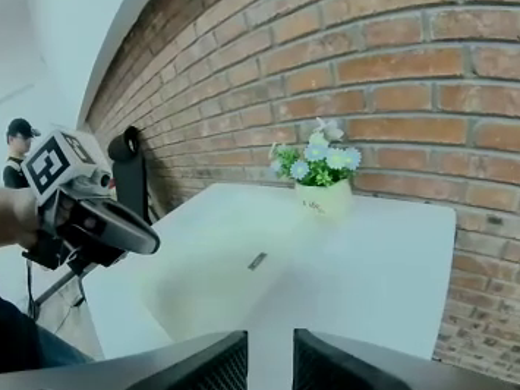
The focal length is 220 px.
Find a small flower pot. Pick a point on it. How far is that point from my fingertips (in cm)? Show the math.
Where the fingertips would meet: at (254, 329), depth ~ 10.7 cm
Small flower pot: at (331, 201), depth ~ 44.7 cm
Forward = object depth - fingertip depth = 44.7 - 10.7 = 34.0 cm
Right of the fingertips ~ 13.8 cm
Down from the fingertips ~ -10.2 cm
Distance = sqrt(forward**2 + right**2 + down**2) = sqrt(34.0**2 + 13.8**2 + (-10.2)**2) = 38.1 cm
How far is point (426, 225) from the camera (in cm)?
37.0
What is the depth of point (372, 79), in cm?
35.2
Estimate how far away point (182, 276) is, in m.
0.466
